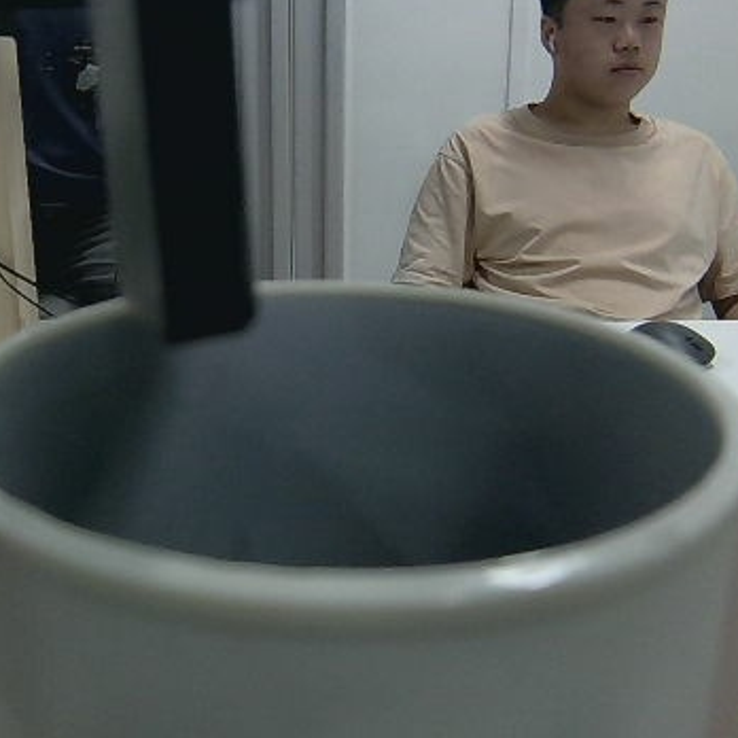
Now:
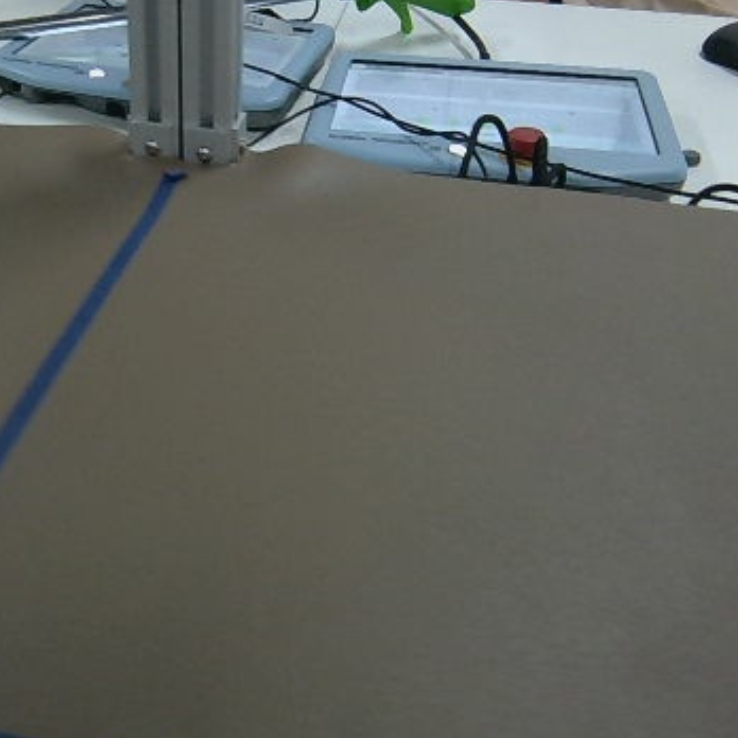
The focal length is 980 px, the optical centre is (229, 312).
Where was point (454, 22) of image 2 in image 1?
hidden
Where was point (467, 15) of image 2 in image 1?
hidden
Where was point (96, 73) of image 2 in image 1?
hidden
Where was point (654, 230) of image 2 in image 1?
hidden
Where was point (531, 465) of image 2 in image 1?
out of view
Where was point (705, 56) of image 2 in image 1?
hidden
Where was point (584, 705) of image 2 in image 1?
out of view
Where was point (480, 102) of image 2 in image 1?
hidden
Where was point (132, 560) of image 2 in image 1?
out of view
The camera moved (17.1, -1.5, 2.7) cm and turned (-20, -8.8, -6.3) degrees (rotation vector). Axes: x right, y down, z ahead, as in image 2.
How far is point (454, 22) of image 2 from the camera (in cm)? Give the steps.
In image 1: hidden, so can't triangulate
Depth ≈ 108.4 cm
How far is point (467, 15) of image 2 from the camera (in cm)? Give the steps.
In image 1: hidden, so can't triangulate
Depth ≈ 111.2 cm
